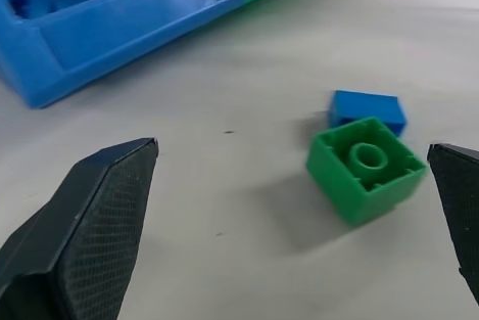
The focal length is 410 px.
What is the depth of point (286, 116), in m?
0.189
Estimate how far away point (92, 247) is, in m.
0.066
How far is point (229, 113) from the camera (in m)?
0.185
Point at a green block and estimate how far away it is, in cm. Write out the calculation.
Pixel: (367, 173)
Endpoints: (337, 128), (395, 206)
Size in pixels = √((395 - 337)² + (206 - 128)²) = 97 px
Actual size ≈ 3.6 cm
Distance from the camera = focal length × actual size / size in pixels = 410 × 3.6 / 97 = 15.2 cm
